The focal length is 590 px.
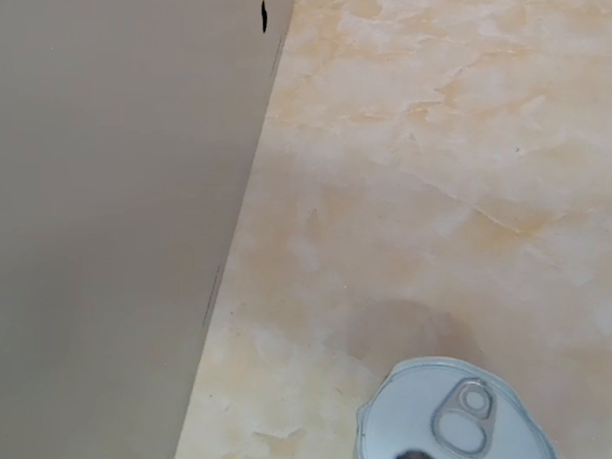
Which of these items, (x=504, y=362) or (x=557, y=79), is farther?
(x=557, y=79)

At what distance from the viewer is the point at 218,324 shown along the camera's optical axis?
0.385 m

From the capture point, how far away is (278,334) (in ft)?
1.253

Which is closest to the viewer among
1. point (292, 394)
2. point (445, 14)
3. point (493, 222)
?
point (292, 394)

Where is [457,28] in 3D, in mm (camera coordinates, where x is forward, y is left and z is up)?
(479, -103, 140)

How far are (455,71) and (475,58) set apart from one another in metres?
0.017

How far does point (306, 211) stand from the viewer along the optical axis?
41.7 cm

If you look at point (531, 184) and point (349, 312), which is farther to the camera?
point (531, 184)

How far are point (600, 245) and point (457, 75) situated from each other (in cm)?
13.3

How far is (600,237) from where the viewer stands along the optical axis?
40.4cm

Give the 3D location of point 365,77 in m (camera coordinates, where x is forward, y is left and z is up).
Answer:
(0.463, -0.039, 0.107)

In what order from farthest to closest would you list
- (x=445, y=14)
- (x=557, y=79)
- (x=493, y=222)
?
(x=445, y=14) > (x=557, y=79) > (x=493, y=222)

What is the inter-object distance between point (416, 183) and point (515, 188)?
5.3cm

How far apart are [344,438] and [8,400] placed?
0.223 m

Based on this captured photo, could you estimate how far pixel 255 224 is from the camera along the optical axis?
41.4 cm

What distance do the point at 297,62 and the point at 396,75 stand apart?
0.072 metres

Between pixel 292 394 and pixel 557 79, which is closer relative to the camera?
pixel 292 394

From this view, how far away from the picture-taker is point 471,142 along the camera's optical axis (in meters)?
0.435

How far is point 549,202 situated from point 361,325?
0.130m

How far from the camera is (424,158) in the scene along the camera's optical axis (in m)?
0.432

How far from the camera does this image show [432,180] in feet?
1.392

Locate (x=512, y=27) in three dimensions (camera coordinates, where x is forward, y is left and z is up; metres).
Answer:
(0.475, -0.137, 0.137)

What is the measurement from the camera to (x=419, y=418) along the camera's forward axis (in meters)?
0.303
